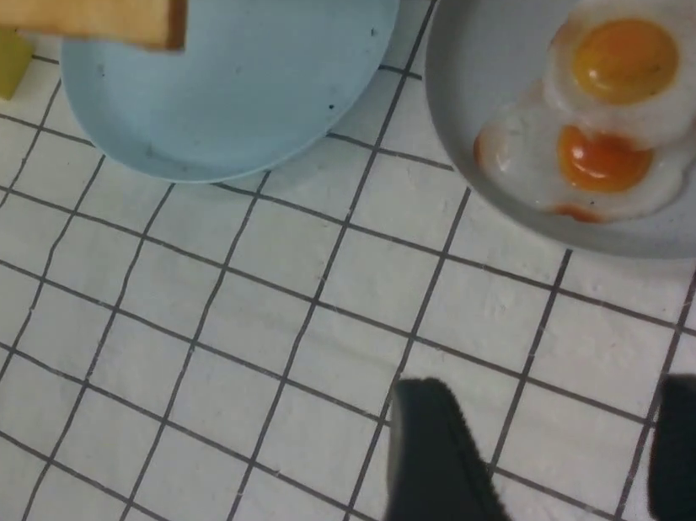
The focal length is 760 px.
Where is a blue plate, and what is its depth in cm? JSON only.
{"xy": [206, 113], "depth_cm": 40.5}
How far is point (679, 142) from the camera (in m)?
0.314
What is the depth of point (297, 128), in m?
0.383
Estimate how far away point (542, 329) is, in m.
0.321
